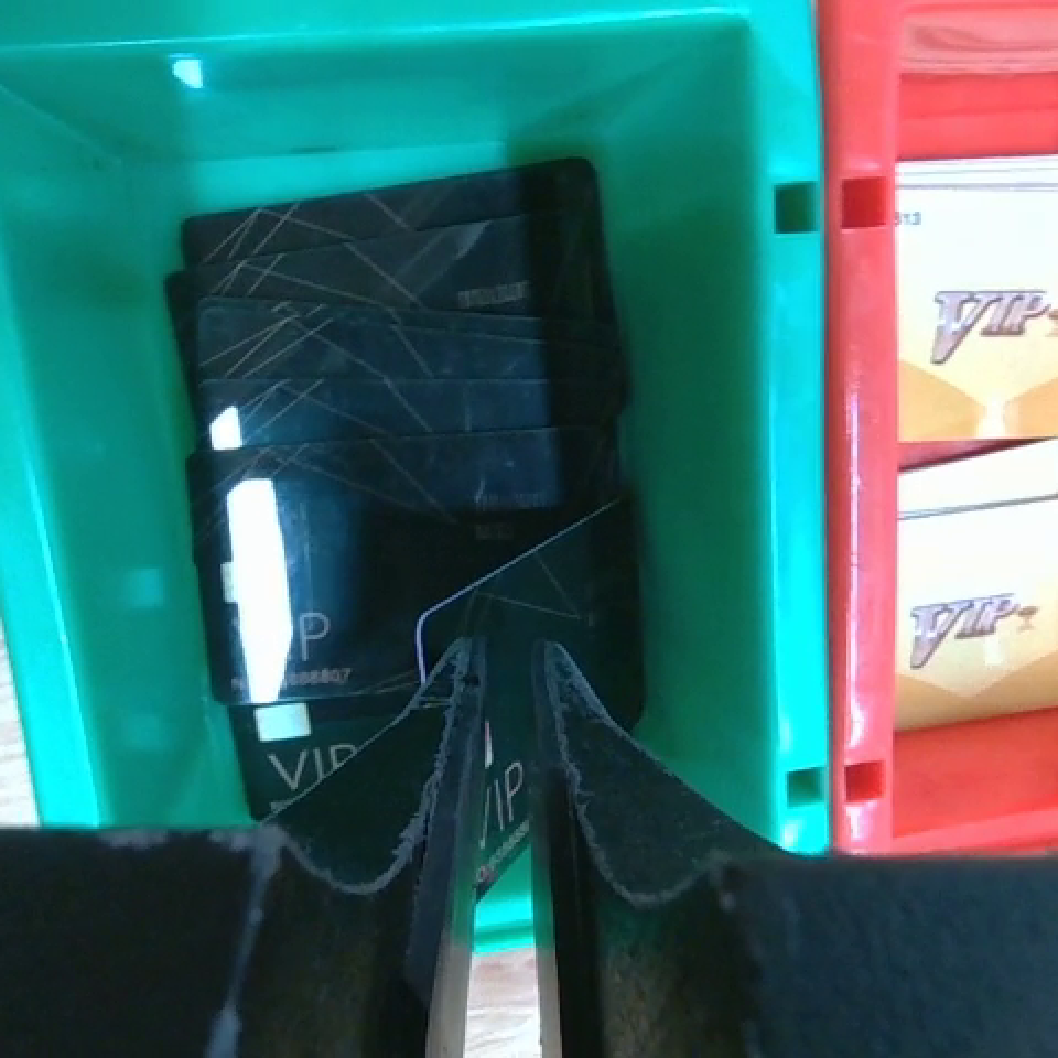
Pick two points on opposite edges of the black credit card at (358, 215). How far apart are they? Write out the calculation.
Physical size ≈ 8.3 cm
Edge pixels: (181, 242), (593, 181)
Apparent size = √((593 − 181)² + (242 − 181)²) = 416 px
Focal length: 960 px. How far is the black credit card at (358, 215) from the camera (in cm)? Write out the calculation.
Distance = focal length × physical size / apparent size = 960 × 8.3 / 416 = 19.2 cm
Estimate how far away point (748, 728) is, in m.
0.157
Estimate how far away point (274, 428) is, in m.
0.191
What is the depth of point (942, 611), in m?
0.227
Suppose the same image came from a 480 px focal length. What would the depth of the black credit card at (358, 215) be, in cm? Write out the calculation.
Distance = focal length × physical size / apparent size = 480 × 8.3 / 416 = 9.6 cm
